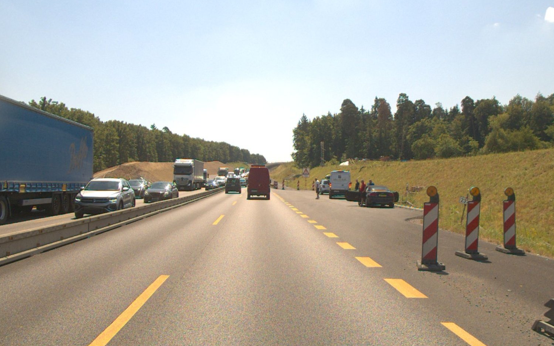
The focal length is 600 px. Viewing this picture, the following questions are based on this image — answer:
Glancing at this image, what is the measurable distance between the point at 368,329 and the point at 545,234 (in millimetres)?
14995

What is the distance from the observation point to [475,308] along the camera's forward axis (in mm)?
7436

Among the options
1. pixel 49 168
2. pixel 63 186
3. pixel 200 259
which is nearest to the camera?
pixel 200 259

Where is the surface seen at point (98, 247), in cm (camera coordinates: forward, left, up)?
(1383, 415, -164)

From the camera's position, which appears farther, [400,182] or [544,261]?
[400,182]

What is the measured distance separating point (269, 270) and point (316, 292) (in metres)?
2.25

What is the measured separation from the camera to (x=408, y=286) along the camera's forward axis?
9.02 m

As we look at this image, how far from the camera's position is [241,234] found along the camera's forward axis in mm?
17404

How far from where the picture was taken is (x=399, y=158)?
65.7 meters

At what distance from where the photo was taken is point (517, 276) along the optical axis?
10112 millimetres

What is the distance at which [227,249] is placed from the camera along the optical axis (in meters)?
13.4

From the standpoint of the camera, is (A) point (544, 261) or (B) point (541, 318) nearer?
(B) point (541, 318)

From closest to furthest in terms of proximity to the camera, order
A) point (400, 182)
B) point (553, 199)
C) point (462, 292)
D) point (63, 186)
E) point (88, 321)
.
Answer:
point (88, 321), point (462, 292), point (553, 199), point (63, 186), point (400, 182)

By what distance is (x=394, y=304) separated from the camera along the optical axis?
25.2 feet

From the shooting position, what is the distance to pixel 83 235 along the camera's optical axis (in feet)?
50.1

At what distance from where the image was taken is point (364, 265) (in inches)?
444

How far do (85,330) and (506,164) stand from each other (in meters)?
32.1

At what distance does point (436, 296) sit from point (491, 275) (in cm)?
246

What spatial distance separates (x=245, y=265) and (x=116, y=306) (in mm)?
4014

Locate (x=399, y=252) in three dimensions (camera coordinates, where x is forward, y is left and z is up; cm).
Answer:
(1336, -273, -170)

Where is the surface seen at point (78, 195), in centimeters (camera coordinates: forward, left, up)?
(2850, 951, -103)

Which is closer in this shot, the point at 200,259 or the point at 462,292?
the point at 462,292

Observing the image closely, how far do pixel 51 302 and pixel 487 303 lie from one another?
18.4 feet
